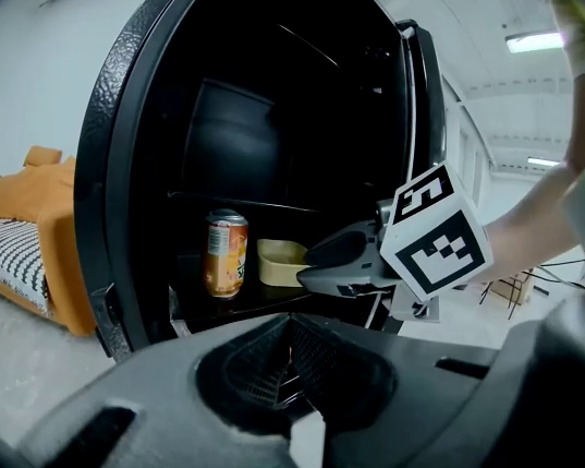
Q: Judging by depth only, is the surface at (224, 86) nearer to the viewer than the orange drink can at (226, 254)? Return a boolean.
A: false
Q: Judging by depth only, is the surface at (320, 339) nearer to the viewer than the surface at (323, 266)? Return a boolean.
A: true
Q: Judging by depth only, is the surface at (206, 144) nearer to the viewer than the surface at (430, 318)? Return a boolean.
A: false
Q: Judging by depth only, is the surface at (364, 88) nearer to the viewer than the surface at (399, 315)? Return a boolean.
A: false
